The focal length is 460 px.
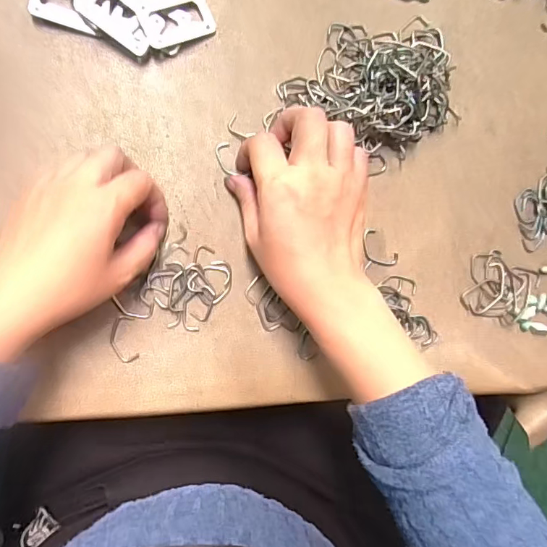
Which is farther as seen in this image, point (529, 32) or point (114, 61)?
point (529, 32)

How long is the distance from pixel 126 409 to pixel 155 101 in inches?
8.58

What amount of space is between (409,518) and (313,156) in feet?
0.705

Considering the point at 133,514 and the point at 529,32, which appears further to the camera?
the point at 529,32

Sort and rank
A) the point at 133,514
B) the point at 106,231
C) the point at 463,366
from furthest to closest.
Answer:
the point at 463,366 → the point at 133,514 → the point at 106,231

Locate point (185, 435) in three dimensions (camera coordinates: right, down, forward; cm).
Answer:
(-7.1, 13.0, 36.9)

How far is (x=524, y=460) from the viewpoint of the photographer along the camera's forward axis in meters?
1.252

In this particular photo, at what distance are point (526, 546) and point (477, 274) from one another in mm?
188

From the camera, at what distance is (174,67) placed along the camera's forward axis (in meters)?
0.324

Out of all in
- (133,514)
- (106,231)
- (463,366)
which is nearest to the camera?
(106,231)

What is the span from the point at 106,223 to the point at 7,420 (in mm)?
128

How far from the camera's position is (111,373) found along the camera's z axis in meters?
0.310

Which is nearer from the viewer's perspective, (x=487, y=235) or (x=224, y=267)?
(x=224, y=267)

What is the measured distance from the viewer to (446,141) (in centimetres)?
36.2

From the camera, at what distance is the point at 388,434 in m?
0.261

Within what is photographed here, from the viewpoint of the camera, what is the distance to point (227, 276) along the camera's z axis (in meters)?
0.328

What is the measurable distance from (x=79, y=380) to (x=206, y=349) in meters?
0.087

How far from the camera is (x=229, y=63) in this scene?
1.089 ft

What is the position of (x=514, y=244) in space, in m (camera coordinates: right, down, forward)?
(0.191, -0.023, 0.372)

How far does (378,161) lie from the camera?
34.9 centimetres

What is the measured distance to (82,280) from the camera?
25.1cm

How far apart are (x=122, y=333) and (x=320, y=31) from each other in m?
0.268

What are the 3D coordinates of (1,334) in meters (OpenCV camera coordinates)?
(-0.138, 0.031, 0.226)
